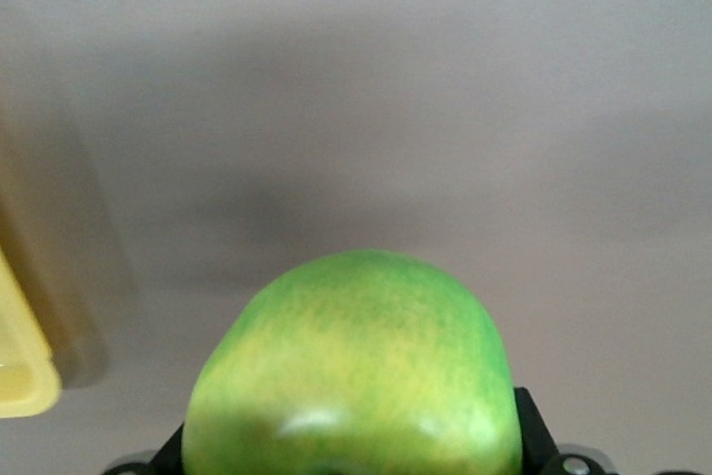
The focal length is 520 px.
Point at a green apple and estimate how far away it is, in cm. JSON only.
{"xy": [353, 401], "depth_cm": 10.4}
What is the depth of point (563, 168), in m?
0.309
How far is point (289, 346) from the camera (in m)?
0.110
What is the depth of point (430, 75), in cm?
28.5
